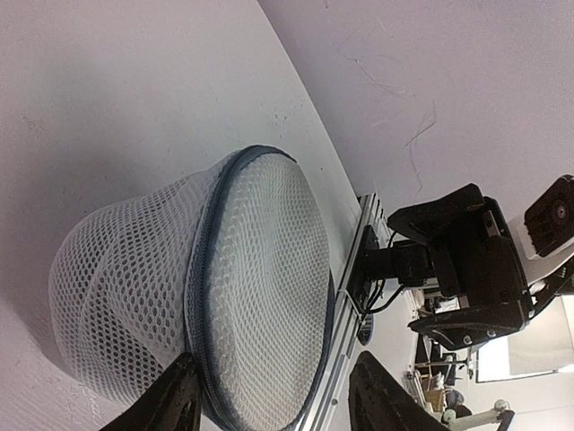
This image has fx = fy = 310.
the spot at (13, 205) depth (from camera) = 15.5 cm
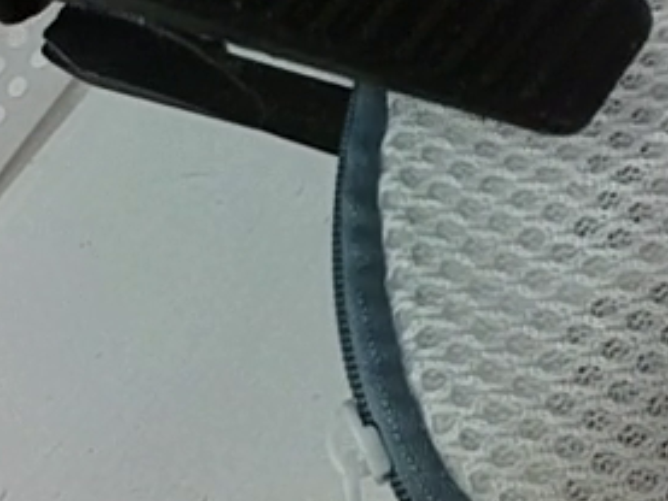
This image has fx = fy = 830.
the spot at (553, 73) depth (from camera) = 7.7 cm
